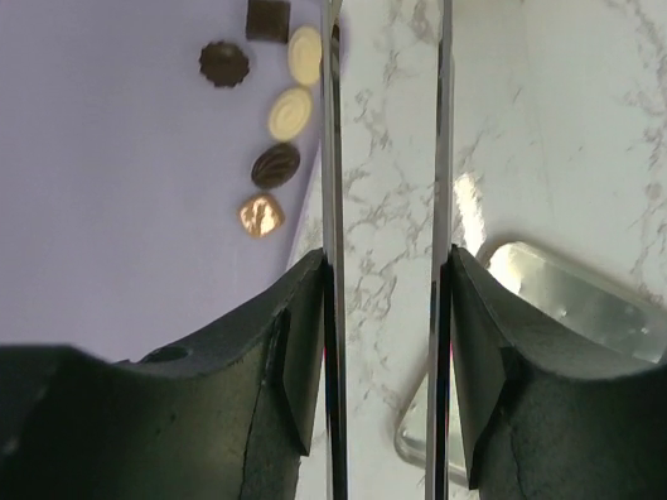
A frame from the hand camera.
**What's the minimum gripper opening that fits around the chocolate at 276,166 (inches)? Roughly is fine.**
That'd be about 1 in.

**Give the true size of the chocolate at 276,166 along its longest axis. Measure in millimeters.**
I'd put the chocolate at 276,166 at 35 mm.

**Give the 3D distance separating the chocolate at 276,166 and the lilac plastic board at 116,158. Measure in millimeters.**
That's roughly 106 mm.

